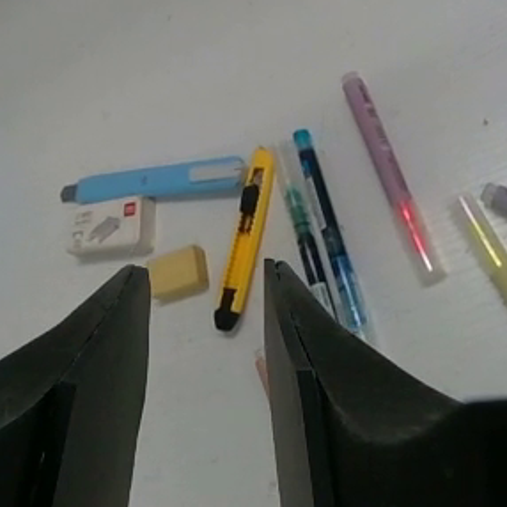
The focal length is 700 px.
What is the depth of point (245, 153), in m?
0.41
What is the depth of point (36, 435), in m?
0.07
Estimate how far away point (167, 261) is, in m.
0.40
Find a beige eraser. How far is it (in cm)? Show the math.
Pixel: (178, 275)
Edges: (172, 252), (184, 297)
Size in pixels = sqrt((184 - 172)^2 + (297 - 252)^2) = 47 px
Real size ≈ 2.6 cm
Distance = focal length * real size / size in pixels = 700 * 2.6 / 47 = 38.7 cm
